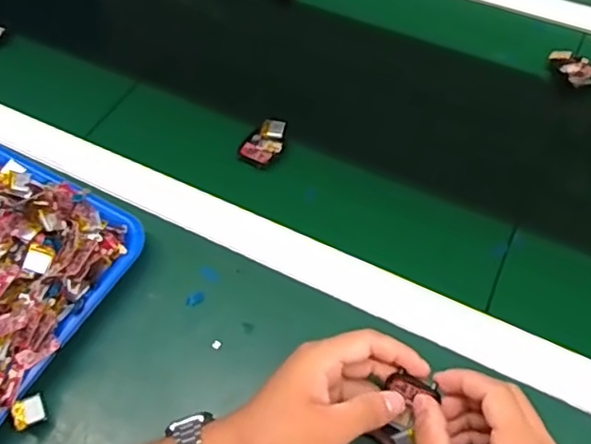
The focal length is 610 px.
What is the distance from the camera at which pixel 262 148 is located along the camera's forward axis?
1.891 feet

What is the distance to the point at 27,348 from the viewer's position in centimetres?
43.3

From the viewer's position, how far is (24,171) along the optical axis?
527 mm

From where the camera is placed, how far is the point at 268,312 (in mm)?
488

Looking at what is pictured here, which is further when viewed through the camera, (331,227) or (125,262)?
(331,227)

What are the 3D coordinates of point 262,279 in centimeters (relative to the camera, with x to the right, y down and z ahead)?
(-2.8, 4.7, 50.1)

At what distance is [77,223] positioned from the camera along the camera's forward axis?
48.6 centimetres

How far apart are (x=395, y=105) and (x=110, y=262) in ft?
1.06

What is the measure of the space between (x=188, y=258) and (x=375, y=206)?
0.20m

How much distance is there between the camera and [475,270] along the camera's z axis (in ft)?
2.07

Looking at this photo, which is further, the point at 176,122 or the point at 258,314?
the point at 176,122

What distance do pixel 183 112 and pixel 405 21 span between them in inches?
12.23

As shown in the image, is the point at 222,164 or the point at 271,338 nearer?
the point at 271,338

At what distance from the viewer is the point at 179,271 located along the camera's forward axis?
51.2 centimetres

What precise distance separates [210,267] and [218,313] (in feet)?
0.13

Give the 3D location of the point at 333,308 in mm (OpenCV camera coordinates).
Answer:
(29, 67, 481)

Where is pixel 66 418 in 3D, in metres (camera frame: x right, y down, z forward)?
(-0.171, 0.146, 0.449)

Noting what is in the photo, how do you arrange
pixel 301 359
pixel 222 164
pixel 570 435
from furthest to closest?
1. pixel 222 164
2. pixel 570 435
3. pixel 301 359

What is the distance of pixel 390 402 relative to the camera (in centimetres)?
39.8

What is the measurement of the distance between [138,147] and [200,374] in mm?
247

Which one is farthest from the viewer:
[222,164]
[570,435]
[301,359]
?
[222,164]

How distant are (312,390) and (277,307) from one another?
0.376 feet

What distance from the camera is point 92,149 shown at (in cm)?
59.7
